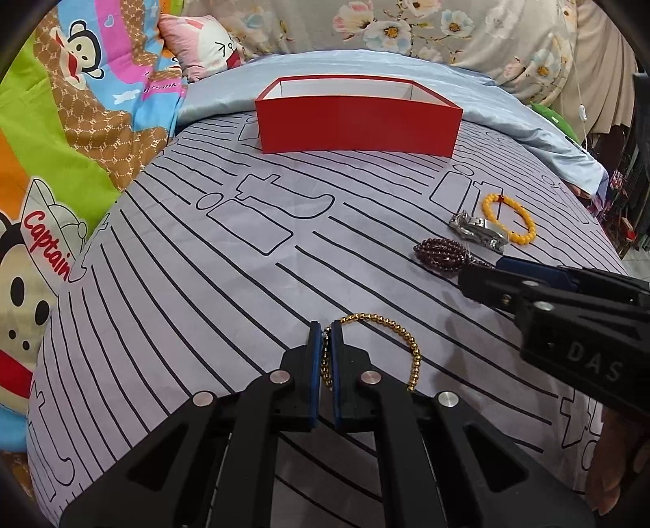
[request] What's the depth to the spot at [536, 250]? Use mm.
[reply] 163 mm
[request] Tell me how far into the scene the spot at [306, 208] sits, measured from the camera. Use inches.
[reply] 7 in
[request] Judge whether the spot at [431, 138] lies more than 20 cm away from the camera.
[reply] yes
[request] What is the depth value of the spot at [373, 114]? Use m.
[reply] 0.22 m
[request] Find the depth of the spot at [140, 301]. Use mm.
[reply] 136 mm
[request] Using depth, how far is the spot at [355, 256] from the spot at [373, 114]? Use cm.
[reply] 16 cm
